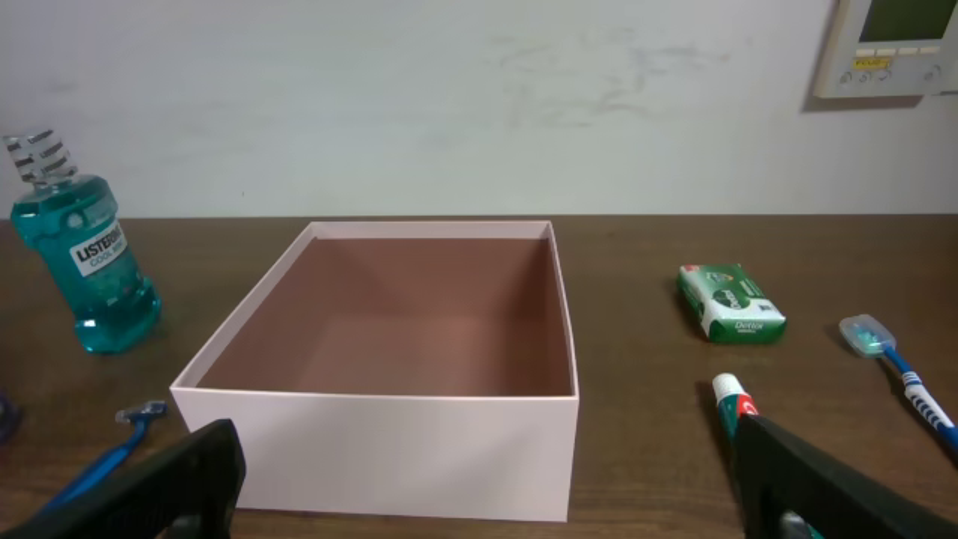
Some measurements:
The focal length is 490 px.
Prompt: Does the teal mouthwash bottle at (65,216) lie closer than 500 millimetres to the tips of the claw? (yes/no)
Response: yes

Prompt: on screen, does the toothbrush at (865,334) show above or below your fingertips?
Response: above

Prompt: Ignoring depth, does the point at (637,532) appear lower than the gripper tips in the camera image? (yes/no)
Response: yes

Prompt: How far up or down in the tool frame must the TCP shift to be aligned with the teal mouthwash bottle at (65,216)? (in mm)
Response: down by 42

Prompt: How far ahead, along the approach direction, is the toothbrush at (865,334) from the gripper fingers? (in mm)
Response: 246

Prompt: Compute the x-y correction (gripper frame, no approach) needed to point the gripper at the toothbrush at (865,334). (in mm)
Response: right by 300 / down by 130

